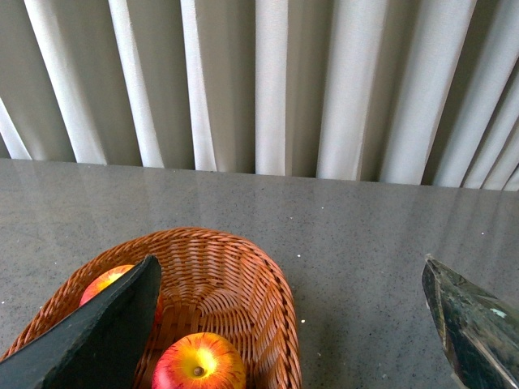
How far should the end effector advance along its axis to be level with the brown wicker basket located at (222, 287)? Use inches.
8.3 inches.

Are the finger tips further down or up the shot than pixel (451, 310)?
Up.

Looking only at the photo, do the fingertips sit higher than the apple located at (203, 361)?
Yes.

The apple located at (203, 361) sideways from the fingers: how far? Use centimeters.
Left 5.2 centimeters.

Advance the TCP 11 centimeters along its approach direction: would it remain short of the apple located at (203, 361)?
No.

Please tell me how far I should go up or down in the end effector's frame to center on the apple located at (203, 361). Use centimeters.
Down 16.3 centimeters.

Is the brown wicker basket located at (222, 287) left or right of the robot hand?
Left.

